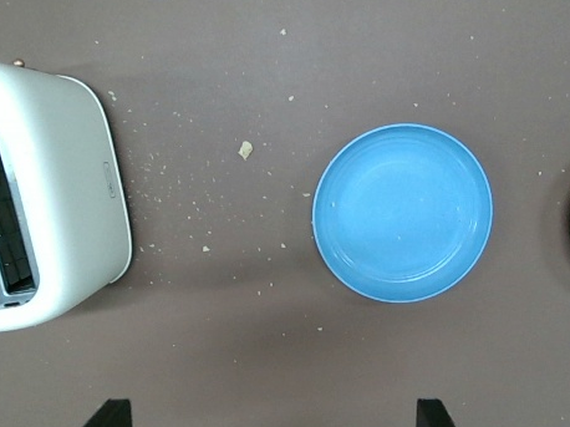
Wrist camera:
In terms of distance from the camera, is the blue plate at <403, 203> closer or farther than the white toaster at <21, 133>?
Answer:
farther
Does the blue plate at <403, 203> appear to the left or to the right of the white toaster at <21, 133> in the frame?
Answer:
right
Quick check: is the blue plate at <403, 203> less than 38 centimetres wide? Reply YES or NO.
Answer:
YES
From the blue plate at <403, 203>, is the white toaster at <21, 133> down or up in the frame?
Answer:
up
